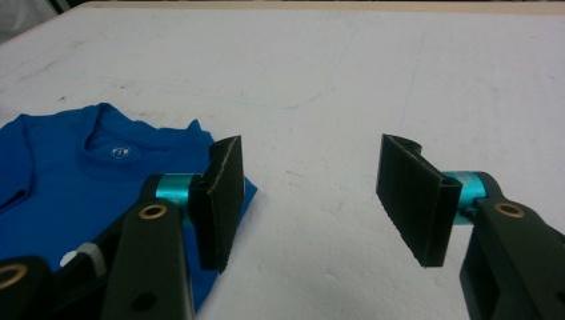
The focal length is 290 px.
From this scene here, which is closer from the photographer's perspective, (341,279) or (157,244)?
(157,244)

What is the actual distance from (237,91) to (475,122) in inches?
7.94

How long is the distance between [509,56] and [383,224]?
0.682 ft

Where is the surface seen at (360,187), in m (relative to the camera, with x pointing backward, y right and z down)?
(-0.186, 0.050, 0.018)

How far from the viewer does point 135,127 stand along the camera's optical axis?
260mm

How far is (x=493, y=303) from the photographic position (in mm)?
63

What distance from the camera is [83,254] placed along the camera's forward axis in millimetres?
65

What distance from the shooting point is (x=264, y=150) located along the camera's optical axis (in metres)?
0.22

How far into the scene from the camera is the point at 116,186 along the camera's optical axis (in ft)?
0.72

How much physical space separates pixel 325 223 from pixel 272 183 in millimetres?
48

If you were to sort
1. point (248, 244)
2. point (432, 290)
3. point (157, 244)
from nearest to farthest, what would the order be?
point (157, 244) → point (432, 290) → point (248, 244)

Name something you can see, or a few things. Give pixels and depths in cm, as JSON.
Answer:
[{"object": "shirt", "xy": [72, 166], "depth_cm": 24.5}]

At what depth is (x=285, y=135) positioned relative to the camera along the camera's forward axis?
0.23m

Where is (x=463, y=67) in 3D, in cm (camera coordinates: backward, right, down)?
(-25.2, 15.8, -8.1)

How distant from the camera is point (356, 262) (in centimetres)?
15.5

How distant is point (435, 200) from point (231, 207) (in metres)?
0.06

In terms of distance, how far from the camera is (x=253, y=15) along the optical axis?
1.337 feet

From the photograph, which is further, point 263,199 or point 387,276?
point 263,199
